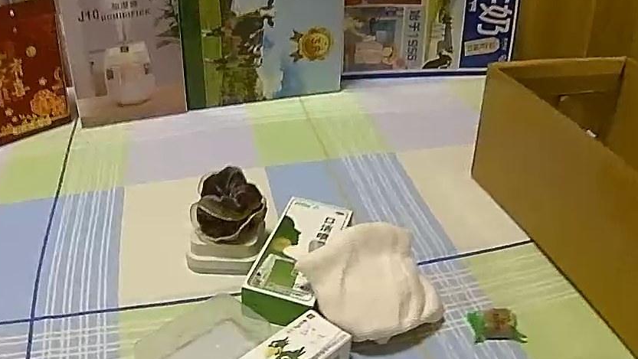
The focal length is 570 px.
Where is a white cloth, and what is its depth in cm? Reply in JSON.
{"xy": [370, 283], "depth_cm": 38.3}
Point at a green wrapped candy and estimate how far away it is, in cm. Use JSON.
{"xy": [494, 325], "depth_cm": 39.1}
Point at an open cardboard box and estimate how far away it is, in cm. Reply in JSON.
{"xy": [634, 222], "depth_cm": 34.1}
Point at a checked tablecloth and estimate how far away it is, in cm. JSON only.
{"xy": [83, 237], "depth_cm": 50.9}
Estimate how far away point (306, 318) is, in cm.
39.1
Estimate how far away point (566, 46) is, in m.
0.87
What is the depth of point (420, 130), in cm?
63.8
